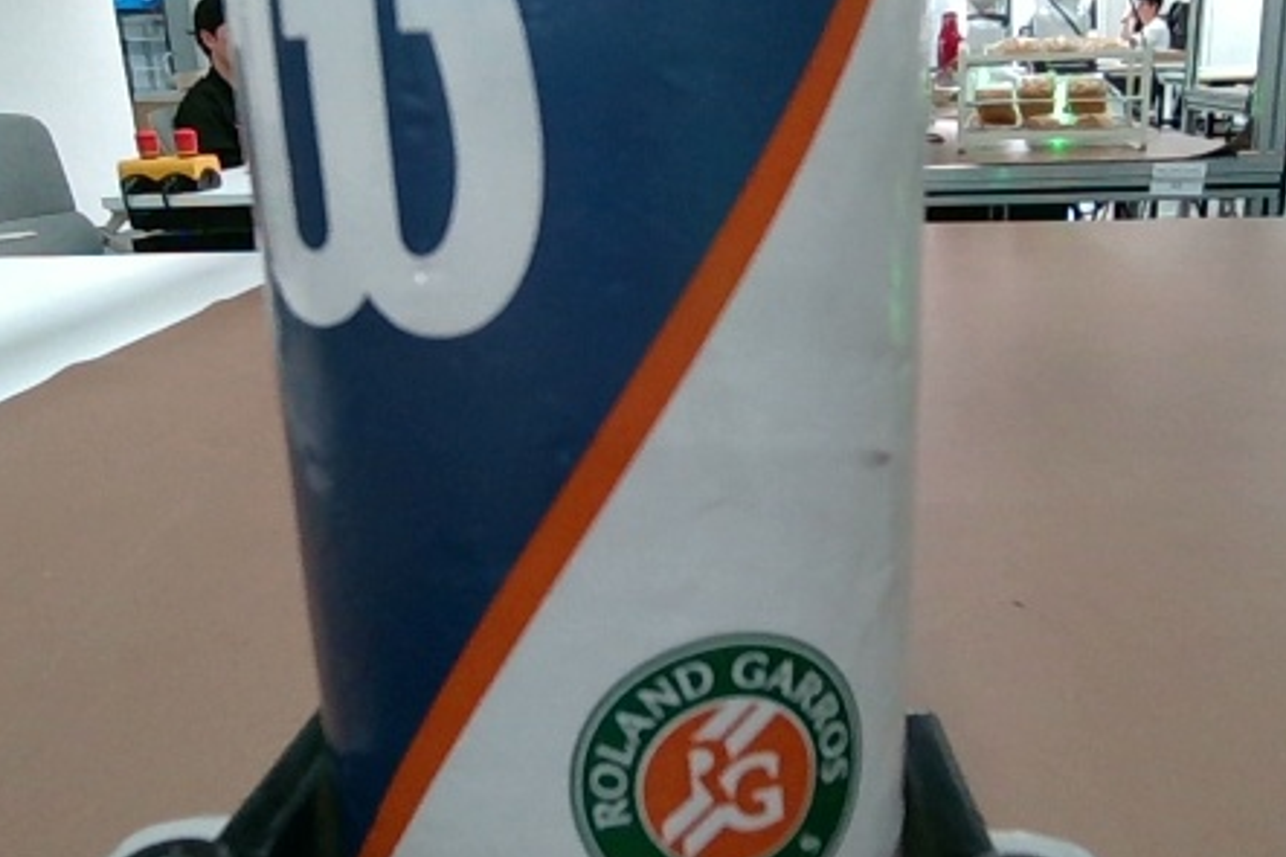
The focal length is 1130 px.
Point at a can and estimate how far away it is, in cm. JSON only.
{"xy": [593, 361], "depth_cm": 9.7}
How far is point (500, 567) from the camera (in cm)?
10.2
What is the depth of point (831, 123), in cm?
9.8
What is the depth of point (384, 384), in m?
0.10
